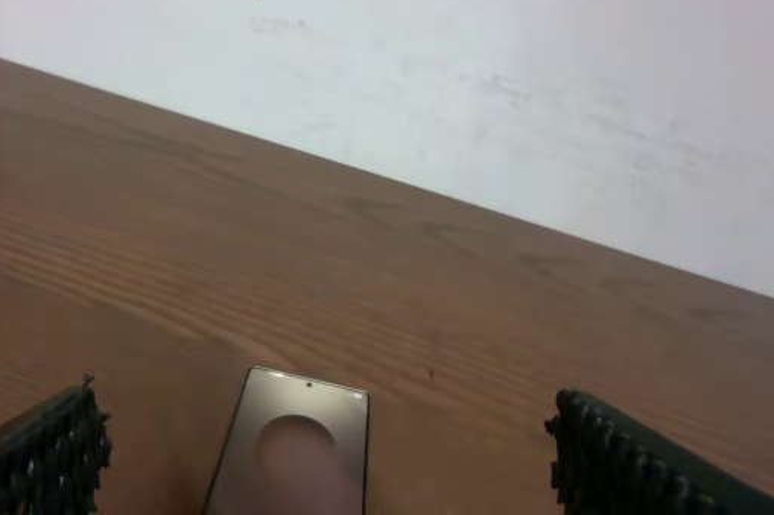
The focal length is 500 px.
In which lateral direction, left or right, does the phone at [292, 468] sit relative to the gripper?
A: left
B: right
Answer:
A
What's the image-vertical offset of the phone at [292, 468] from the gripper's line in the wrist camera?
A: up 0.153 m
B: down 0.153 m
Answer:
B
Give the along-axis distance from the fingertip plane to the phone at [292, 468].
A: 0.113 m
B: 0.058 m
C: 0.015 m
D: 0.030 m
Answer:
A
